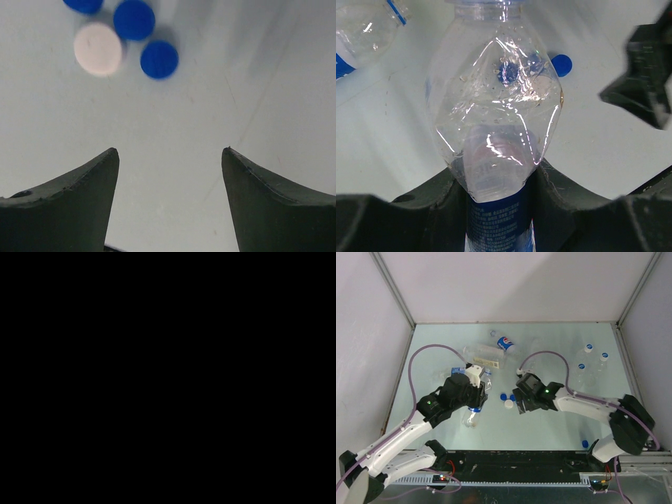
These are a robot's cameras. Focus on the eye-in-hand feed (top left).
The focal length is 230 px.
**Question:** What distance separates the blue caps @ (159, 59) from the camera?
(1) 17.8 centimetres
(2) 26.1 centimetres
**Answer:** 1

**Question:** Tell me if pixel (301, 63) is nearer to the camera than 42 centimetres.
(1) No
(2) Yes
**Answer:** 2

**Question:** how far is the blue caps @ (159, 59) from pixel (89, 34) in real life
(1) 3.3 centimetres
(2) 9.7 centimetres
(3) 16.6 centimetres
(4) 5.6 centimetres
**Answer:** 4

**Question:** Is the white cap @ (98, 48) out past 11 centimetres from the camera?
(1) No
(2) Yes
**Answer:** 2

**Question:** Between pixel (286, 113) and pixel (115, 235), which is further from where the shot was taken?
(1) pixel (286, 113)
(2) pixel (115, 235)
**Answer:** 2

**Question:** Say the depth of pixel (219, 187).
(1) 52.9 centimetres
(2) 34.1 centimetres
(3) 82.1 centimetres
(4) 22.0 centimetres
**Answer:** 4

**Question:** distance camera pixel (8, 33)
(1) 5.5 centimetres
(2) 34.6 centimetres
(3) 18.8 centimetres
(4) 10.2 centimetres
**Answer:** 3

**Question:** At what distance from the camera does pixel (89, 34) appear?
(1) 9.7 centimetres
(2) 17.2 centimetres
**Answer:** 2

